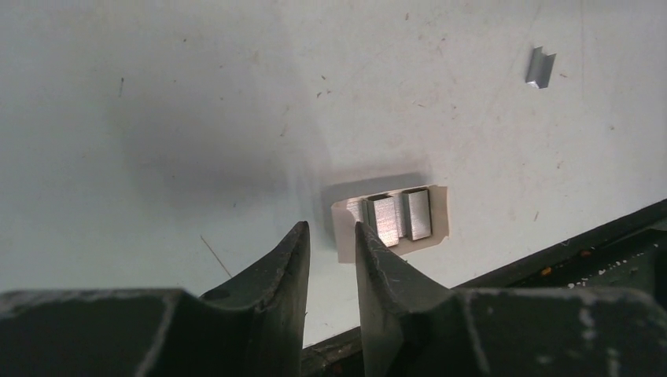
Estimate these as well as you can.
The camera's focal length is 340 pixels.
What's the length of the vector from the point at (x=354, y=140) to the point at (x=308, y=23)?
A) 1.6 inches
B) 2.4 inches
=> B
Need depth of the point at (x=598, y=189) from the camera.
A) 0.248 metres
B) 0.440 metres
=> A
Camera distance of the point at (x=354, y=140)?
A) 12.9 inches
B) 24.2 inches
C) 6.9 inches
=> C
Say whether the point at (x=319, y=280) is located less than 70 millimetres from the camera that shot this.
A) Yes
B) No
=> B
